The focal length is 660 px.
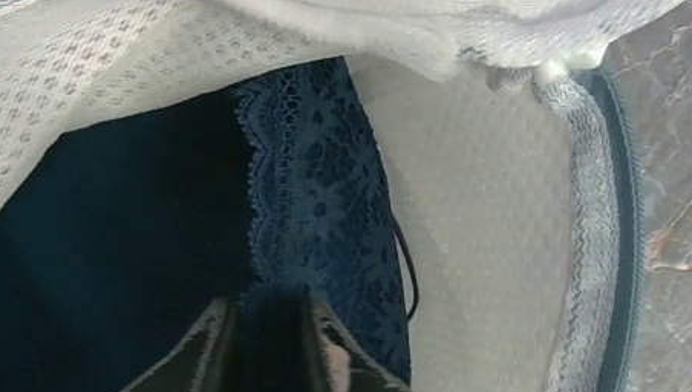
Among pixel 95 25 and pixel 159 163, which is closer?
pixel 95 25

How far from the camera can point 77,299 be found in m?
0.190

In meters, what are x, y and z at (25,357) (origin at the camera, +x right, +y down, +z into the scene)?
(-0.093, 0.047, 0.181)

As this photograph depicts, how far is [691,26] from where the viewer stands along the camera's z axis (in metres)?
0.257

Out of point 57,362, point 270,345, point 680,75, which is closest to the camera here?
point 270,345

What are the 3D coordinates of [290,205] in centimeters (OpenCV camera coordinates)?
(-1.4, 0.2, 15.5)

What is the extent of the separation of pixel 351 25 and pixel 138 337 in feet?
0.357

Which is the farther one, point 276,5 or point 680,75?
point 680,75

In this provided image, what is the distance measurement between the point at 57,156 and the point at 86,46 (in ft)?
0.196

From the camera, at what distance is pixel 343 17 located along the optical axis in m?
0.149

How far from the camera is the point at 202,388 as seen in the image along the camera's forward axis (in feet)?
0.301

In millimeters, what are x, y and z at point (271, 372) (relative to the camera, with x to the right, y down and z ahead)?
(-16, 38, 138)

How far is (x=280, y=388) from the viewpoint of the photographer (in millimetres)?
137

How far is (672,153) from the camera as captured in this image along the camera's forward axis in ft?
0.849

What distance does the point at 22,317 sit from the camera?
184 millimetres

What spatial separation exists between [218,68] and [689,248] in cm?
19.8

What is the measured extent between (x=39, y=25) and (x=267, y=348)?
87mm

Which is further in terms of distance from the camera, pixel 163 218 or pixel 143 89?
pixel 163 218

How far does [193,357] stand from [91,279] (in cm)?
10.2

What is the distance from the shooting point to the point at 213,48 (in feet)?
0.504

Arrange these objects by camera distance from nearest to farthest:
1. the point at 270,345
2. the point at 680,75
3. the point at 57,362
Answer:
1. the point at 270,345
2. the point at 57,362
3. the point at 680,75

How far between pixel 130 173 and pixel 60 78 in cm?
5.5

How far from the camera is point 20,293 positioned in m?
0.185
